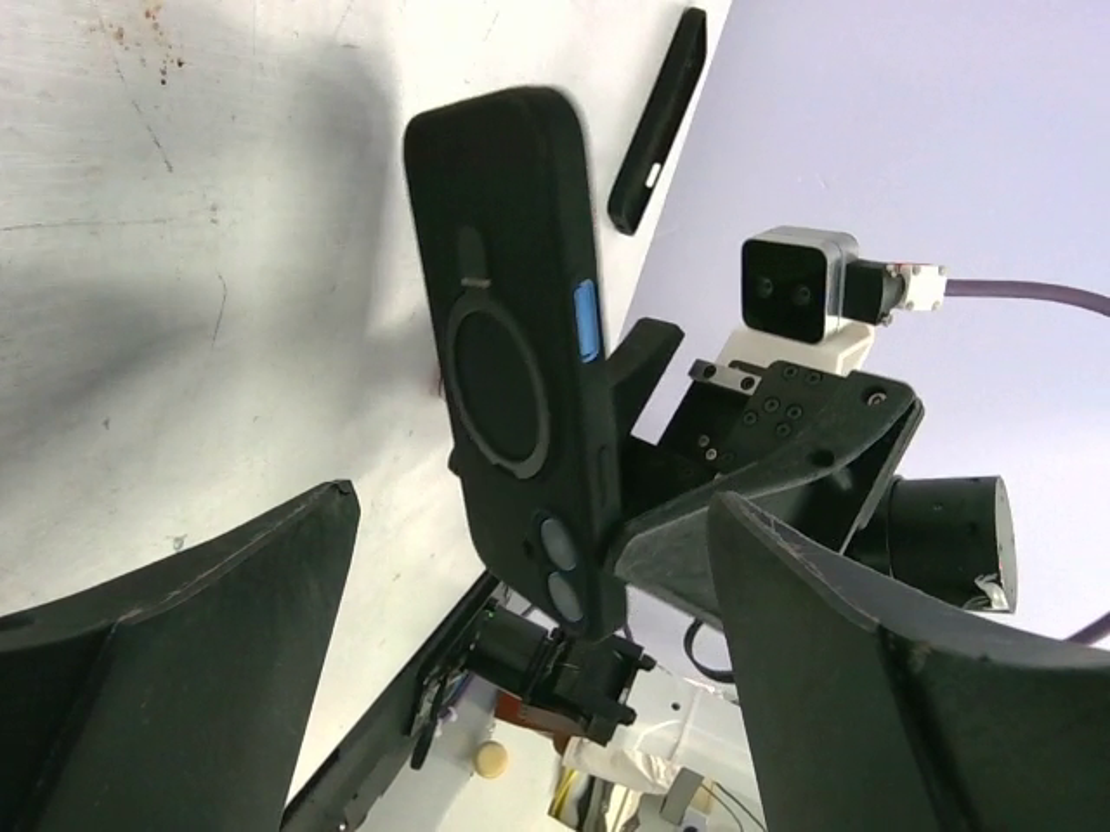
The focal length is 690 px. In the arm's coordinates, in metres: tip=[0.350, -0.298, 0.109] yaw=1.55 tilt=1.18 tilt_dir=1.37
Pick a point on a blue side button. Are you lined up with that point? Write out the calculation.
Blue side button: at (587, 321)
Going straight down, the gripper lands at: (189, 364)
Gap right in the image: about 0.043 m
Gap up in the image: about 0.010 m
Image right, in the arm's axes = (cos(yaw), sin(yaw)) = (cos(1.55), sin(1.55)) = (0.021, 1.000)
Image up, in the arm's axes = (-sin(yaw), cos(yaw)) = (-1.000, 0.021)
Move = gap right * image right + gap up * image up = 0.043 * (0.021, 1.000) + 0.010 * (-1.000, 0.021) = (-0.009, 0.043) m
New position = tip + move = (0.350, -0.298) + (-0.009, 0.043) = (0.341, -0.255) m
Distance to move = sqrt((-0.009)^2 + 0.043^2) = 0.044 m
Lined up (within 0.02 m)? 0.044 >= 0.02, so no
